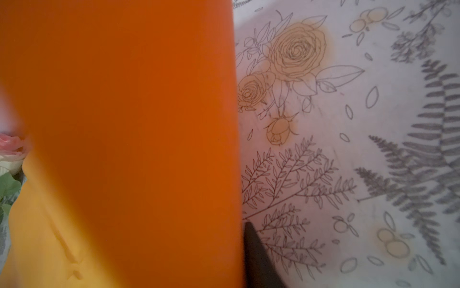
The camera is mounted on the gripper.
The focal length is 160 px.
| TCP lateral offset to the paper at <348, 69> | 0.079 m to the right. |
| TCP approach distance the paper at <348, 69> | 0.049 m. |
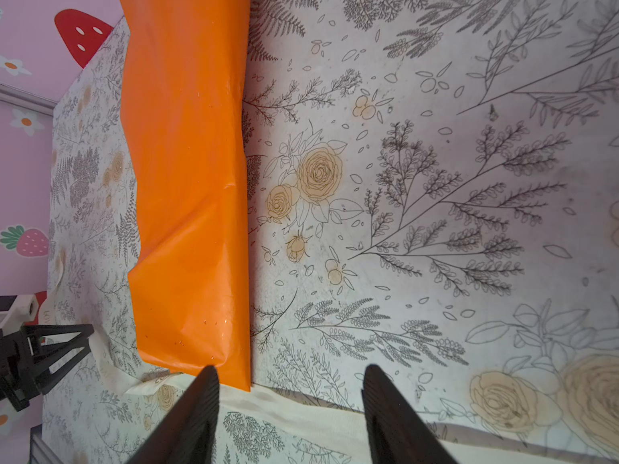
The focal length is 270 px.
| TCP lateral offset to the orange wrap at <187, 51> | 0.087 m to the left. |
| TCP approach distance the orange wrap | 0.215 m. |
